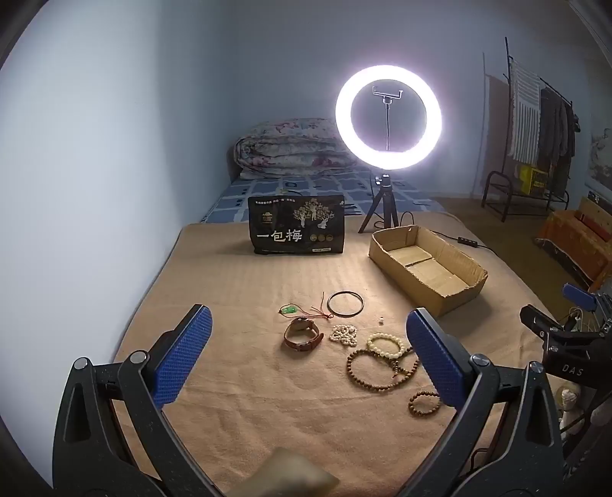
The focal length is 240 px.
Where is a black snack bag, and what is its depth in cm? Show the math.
Pixel: (283, 223)
Opposite edges: (249, 225), (343, 223)
Apparent size = √((343 − 249)² + (225 − 223)²) = 94 px
Physical size ≈ 23.0 cm
Depth = focal length × physical size / apparent size = 240 × 23.0 / 94 = 58.7 cm
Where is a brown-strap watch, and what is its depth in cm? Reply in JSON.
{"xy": [300, 323], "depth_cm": 37.8}
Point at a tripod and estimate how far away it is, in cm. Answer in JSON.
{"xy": [389, 211], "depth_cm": 57.6}
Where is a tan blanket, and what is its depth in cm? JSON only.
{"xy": [253, 395], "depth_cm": 27.5}
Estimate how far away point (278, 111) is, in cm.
149.1
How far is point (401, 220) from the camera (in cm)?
75.1
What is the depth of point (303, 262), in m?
0.558
